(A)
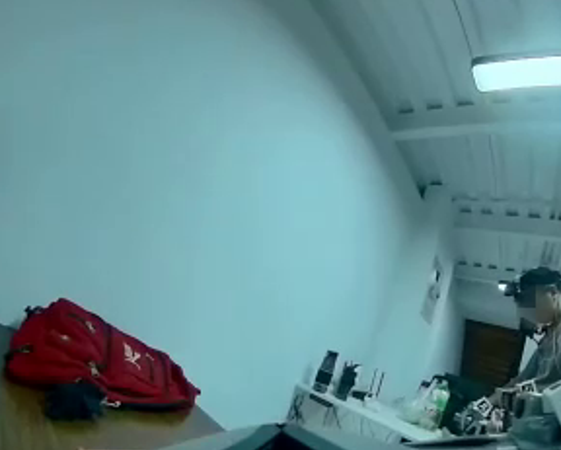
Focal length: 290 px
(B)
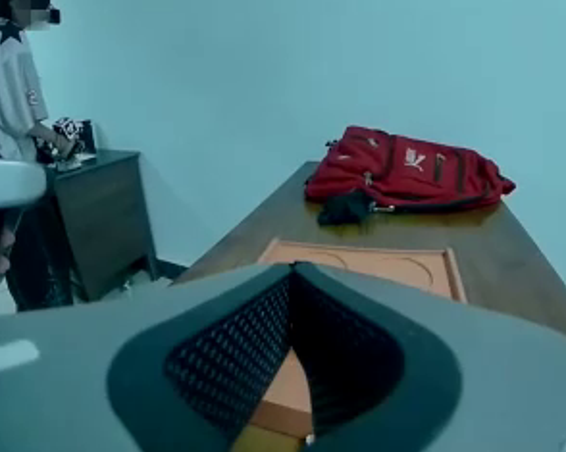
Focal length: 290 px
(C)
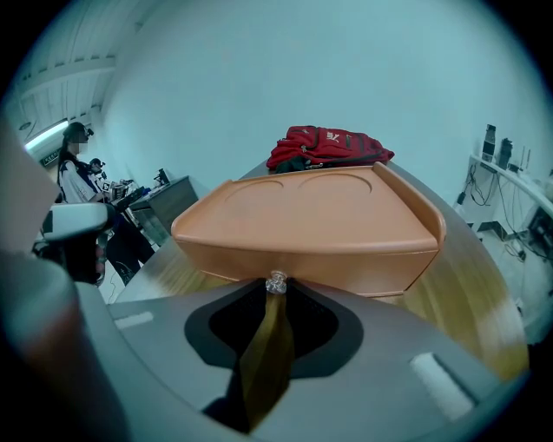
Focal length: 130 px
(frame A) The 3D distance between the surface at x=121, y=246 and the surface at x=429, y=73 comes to 2.16 m.
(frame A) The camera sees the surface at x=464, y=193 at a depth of 2.91 m.
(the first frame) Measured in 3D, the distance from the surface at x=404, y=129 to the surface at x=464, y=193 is 1.24 m.
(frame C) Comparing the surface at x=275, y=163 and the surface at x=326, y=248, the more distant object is the surface at x=275, y=163.
